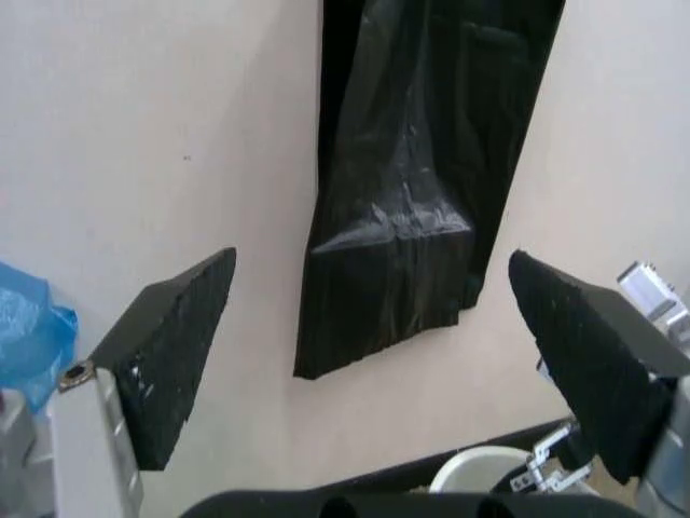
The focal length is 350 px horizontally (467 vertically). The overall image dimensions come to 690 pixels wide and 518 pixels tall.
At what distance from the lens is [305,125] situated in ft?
1.430

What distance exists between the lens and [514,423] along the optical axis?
80.2 cm

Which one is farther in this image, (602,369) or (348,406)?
(348,406)

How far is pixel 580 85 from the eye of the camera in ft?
1.871

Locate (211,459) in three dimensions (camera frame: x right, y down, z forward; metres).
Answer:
(-0.204, 0.230, 0.536)

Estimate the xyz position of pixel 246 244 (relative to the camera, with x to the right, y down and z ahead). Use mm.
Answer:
(-127, -16, 454)

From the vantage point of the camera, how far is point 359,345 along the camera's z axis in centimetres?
47.2

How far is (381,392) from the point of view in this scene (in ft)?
2.033

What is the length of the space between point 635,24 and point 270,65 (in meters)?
0.600

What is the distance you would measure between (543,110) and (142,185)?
1.924 feet

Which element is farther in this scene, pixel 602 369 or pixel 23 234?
pixel 23 234

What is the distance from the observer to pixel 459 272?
563 mm

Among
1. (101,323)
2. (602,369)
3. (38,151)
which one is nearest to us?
(602,369)

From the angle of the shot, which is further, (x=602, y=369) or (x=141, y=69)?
(x=141, y=69)

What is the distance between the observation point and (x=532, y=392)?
0.789 m

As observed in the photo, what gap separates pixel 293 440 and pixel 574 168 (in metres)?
0.609

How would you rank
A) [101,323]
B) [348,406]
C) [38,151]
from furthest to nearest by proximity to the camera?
1. [348,406]
2. [101,323]
3. [38,151]

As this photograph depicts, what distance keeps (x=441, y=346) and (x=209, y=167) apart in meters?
0.455

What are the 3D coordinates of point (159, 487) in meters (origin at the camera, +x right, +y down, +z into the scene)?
(-0.278, 0.255, 0.519)

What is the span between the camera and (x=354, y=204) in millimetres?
398

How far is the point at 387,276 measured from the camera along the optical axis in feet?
1.510

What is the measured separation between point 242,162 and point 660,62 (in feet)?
2.398

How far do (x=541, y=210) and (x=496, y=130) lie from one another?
0.214 m
